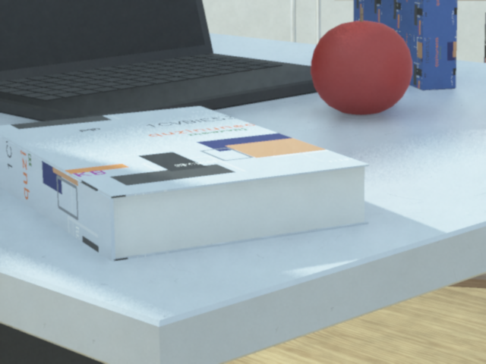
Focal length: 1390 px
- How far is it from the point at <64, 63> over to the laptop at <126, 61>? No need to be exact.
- 7 centimetres
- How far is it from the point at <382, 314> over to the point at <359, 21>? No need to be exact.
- 155 centimetres
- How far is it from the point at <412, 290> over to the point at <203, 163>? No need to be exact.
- 13 centimetres
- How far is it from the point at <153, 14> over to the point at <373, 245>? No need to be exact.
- 66 centimetres
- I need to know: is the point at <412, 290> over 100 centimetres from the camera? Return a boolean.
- False
